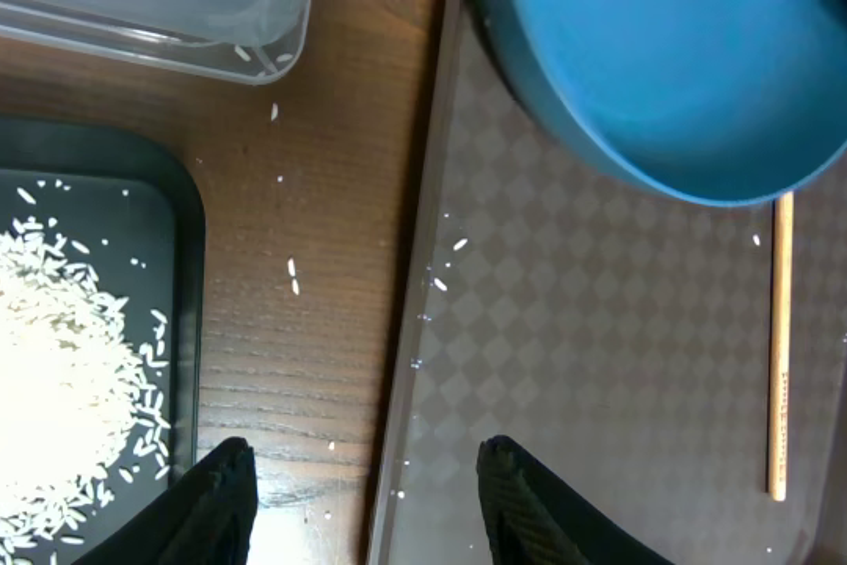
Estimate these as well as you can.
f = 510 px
- side shift to align with the wooden stick (inches): right by 9.1
- the wooden stick z distance from camera (inches): 10.8
